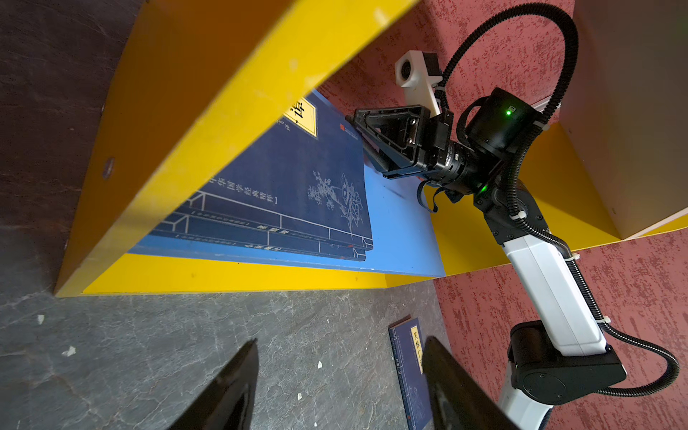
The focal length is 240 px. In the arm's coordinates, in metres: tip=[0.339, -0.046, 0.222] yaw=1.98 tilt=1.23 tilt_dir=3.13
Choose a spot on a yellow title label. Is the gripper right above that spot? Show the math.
Yellow title label: at (302, 112)
Going straight down, the gripper lands at: (151, 369)
Offset right in the picture ≈ 0.000 m
Offset up in the picture ≈ 0.176 m
Picture right, in the arm's axes = (cos(yaw), sin(yaw)) = (cos(1.98), sin(1.98)) = (-0.398, 0.917)
Picture up, in the arm's axes = (-sin(yaw), cos(yaw)) = (-0.917, -0.398)
Move = offset right × picture right + offset up × picture up = 0.000 × (-0.398, 0.917) + 0.176 × (-0.917, -0.398) = (-0.161, -0.070) m
New position = tip + move = (0.339, -0.046) + (-0.161, -0.070) = (0.178, -0.116) m
Distance to move = √((-0.161)² + (-0.070)²) = 0.176 m
Lined up (within 0.02 m)? 0.176 ≥ 0.02, so no
